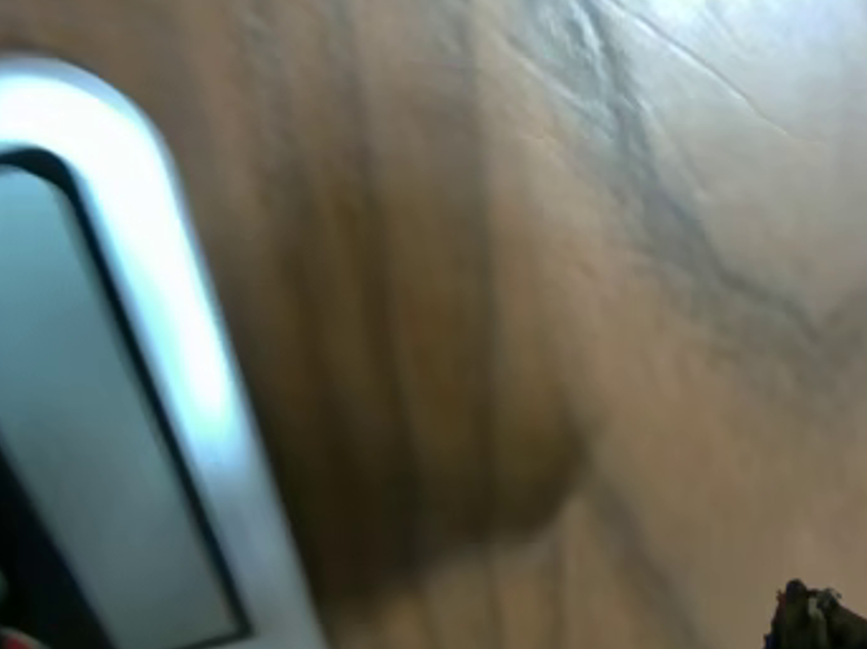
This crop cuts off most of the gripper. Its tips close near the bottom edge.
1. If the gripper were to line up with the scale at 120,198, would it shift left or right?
left
